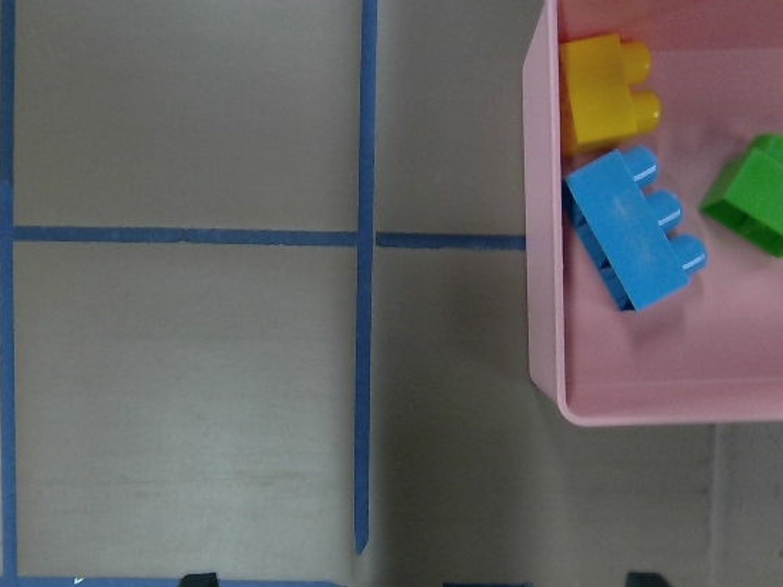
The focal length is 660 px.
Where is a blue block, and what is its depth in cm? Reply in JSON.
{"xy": [623, 224], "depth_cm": 40.6}
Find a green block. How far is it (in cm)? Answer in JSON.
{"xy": [773, 203], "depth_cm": 40.6}
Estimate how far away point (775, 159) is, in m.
0.41
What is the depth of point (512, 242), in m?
0.44
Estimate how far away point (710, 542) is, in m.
0.45
